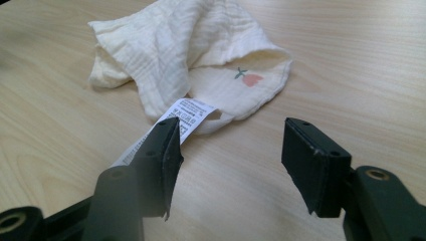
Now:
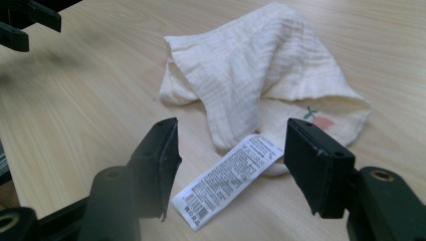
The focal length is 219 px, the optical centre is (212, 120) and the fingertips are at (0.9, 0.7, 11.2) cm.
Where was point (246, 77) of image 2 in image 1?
[170, 43]
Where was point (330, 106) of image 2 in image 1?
[258, 65]
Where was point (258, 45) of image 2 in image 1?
[180, 12]
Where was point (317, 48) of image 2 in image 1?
[241, 14]
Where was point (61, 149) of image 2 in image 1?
out of view
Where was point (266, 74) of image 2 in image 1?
[191, 39]
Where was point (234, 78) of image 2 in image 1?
[158, 47]
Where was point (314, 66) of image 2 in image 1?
[240, 31]
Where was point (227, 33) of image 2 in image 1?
[154, 11]
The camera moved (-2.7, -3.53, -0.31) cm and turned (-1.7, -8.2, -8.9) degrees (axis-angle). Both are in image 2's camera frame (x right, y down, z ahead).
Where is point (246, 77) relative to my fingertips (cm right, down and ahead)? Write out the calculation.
Same point in image 1: (170, 43)
Lens distortion: small
Without the rotation = (170, 43) rotated by (1.7, 8.2, 8.9) degrees = (214, 34)
Disparity in y = 34 - 77 = -43 px
Pixels from centre = 34 - 120 = -86 px
Depth = (focal length * move down - pixels from centre * move ahead) / disparity = (219 * (-3.53) - (-86) * (-0.31)) / (-43) = (-773.07 - 26.66) / (-43) = -799.73 / (-43) = 18.6 cm
Right of the camera = (x - centre x) * depth / focal length = (246 - 212) * 18.6 / 219 = 2.9 cm
Down from the camera = (y - centre y) * depth / focal length = (77 - 120) * 18.6 / 219 = -3.7 cm
Offset = (right, down, depth) - fingertips = (2.9, -3.7, 18.6) - (0.9, 0.7, 11.2) = (2.0, -4.4, 7.4) cm
Would closing now pinch that exact spot? no
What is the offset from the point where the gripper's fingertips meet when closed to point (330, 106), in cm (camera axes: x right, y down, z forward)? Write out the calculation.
Same point in image 1: (258, 65)
Lens distortion: small
Without the rotation = (258, 65) rotated by (1.7, 8.2, 8.9) degrees = (301, 66)
Disparity in y = 66 - 106 = -40 px
Pixels from centre = 66 - 120 = -54 px
Depth = (focal length * move down - pixels from centre * move ahead) / disparity = (219 * (-3.53) - (-54) * (-0.31)) / (-40) = (-773.07 - 16.74) / (-40) = -789.81 / (-40) = 19.7 cm
Right of the camera = (x - centre x) * depth / focal length = (330 - 212) * 19.7 / 219 = 10.6 cm
Down from the camera = (y - centre y) * depth / focal length = (106 - 120) * 19.7 / 219 = -1.3 cm
Offset = (right, down, depth) - fingertips = (10.6, -1.3, 19.7) - (0.9, 0.7, 11.2) = (9.7, -2.0, 8.5) cm
Would closing now pinch that exact spot? no
